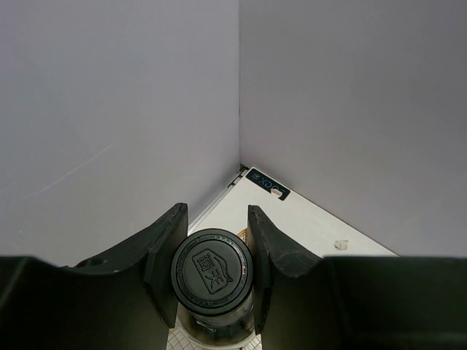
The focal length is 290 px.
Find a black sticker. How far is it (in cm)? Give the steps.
Location: (257, 176)
Opposite edges: (249, 172), (286, 196)
Span in pixels = sqrt((286 - 249)**2 + (196 - 172)**2) = 44 px
Actual span ~ 10.9 cm
Distance from the camera = focal length * actual span / span in pixels = 290 * 10.9 / 44 = 71.8 cm
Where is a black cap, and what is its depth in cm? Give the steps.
Location: (211, 262)
Opposite edges: (212, 229), (212, 315)
Span in pixels = 315 - 229 = 86 px
Actual span ~ 3.0 cm
Distance from the camera = focal length * actual span / span in pixels = 290 * 3.0 / 86 = 10.1 cm
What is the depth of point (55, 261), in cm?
40.2
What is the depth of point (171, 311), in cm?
10.9
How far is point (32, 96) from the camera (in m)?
0.266
